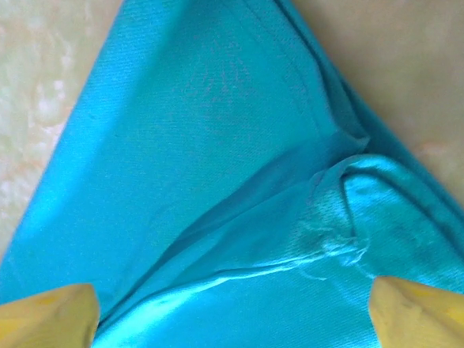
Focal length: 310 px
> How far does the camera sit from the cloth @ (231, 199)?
157mm
